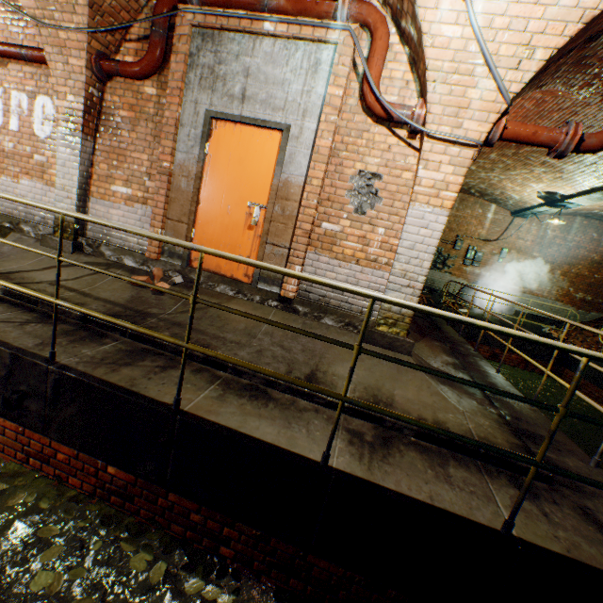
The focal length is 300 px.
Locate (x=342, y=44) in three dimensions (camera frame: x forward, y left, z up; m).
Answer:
(3.61, -0.49, 3.07)

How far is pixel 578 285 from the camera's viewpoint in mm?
12094

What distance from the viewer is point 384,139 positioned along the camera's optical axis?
3816 millimetres

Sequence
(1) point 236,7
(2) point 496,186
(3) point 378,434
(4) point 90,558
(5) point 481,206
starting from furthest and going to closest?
(5) point 481,206 > (2) point 496,186 > (1) point 236,7 > (4) point 90,558 > (3) point 378,434

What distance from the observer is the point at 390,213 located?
3.94m

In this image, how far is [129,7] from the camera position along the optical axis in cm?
413

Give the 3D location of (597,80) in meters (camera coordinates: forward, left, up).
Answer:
(4.39, -4.31, 3.21)

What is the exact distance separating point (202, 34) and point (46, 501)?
220 inches

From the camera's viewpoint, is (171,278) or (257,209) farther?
(171,278)

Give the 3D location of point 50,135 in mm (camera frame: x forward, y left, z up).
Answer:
(4902, 4083, 2704)

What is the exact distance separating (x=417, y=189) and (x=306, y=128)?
5.38ft

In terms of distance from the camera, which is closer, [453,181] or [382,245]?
[453,181]

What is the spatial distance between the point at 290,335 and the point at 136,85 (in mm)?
4327

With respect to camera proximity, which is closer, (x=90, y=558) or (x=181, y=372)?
(x=181, y=372)

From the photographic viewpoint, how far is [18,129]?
502 cm

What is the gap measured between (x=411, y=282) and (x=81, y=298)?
4242mm

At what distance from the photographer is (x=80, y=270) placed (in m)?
4.54

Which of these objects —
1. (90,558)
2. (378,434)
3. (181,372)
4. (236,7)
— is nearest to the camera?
(181,372)

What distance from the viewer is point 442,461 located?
2.60 meters

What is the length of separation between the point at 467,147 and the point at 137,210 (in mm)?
4682

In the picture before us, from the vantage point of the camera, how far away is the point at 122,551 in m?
2.83

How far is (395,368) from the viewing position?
3.70 m

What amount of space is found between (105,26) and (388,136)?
4.15 metres
